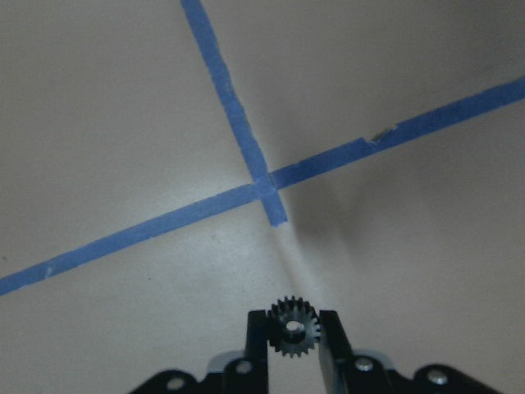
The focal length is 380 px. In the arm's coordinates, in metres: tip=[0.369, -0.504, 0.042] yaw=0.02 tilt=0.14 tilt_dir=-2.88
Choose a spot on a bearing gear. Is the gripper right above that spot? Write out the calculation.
Bearing gear: pixel (294, 322)
Where the gripper would land: (292, 334)
Offset right in the image: about 0.001 m
Offset up in the image: about 0.005 m
Image right, in the arm's axes = (cos(yaw), sin(yaw)) = (cos(0.02), sin(0.02)) = (1.000, 0.020)
Image up, in the arm's axes = (-sin(yaw), cos(yaw)) = (-0.020, 1.000)
Move = offset right * image right + offset up * image up = 0.001 * (1.000, 0.020) + 0.005 * (-0.020, 1.000) = (0.001, 0.005) m
Target = tip + move = (0.369, -0.504) + (0.001, 0.005) = (0.370, -0.499) m
Distance to move = sqrt(0.001^2 + 0.005^2) = 0.005 m
Lined up (within 0.02 m)? 0.005 < 0.02, so yes
